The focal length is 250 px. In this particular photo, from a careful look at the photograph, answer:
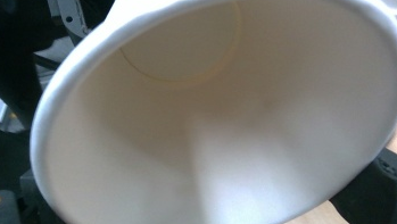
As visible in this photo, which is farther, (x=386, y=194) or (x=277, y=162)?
(x=277, y=162)

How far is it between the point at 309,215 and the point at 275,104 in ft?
0.505

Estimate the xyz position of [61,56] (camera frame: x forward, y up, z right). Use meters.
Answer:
(1.348, 0.309, -0.764)

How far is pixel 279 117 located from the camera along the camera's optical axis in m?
0.087

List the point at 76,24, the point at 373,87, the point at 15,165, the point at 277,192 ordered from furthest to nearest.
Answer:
the point at 15,165
the point at 76,24
the point at 277,192
the point at 373,87

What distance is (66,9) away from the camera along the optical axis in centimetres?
11.2

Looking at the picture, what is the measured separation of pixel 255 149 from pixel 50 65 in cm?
140.2

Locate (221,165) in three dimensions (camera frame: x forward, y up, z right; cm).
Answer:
(9.1, -2.0, 0.8)

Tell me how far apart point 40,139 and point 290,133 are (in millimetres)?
72

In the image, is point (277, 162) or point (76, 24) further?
point (76, 24)

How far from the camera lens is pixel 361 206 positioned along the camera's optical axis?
0.237ft

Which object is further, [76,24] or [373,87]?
[76,24]

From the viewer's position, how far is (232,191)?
87mm

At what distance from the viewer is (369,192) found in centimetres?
6.8

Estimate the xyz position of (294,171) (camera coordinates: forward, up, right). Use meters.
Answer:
(0.082, -0.020, 0.032)

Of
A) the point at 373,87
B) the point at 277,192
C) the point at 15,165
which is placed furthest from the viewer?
the point at 15,165

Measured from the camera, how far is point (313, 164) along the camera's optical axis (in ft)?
0.257

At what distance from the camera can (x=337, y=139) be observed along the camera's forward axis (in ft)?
0.240

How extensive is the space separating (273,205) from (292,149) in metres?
0.020

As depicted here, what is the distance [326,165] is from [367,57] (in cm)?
3.3

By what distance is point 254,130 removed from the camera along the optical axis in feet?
0.301

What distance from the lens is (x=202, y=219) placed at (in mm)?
84
